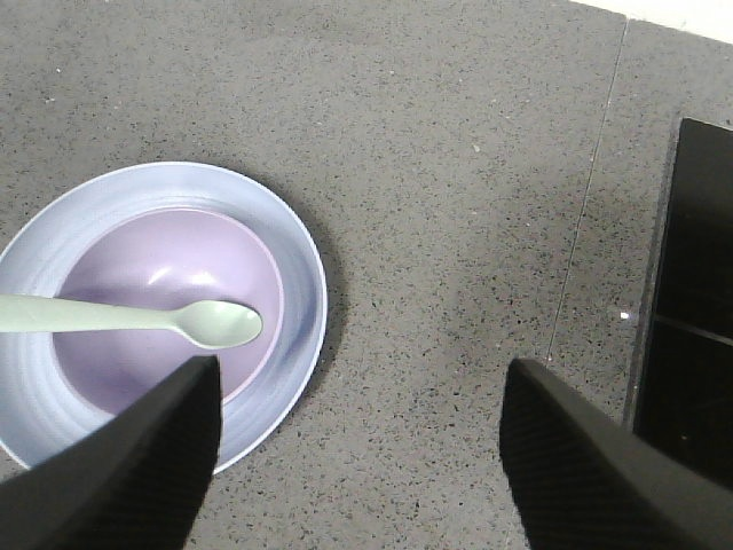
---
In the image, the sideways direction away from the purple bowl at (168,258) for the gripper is right.
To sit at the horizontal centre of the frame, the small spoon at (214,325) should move right.
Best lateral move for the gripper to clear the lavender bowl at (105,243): right.
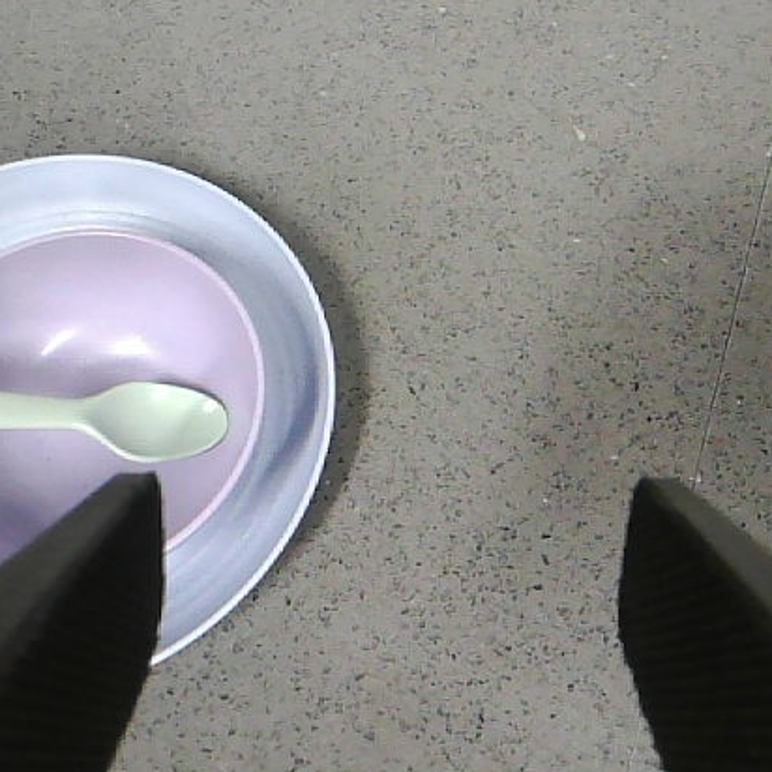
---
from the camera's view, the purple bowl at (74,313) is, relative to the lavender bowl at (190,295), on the left.
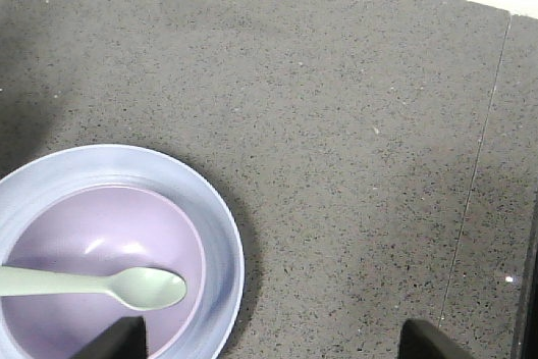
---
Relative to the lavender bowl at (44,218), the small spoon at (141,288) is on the right in the image.
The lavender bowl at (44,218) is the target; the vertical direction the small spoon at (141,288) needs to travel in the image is up.
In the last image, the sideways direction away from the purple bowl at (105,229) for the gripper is right.
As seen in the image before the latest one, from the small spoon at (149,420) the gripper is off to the right.
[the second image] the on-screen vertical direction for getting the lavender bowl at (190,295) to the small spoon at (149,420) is down
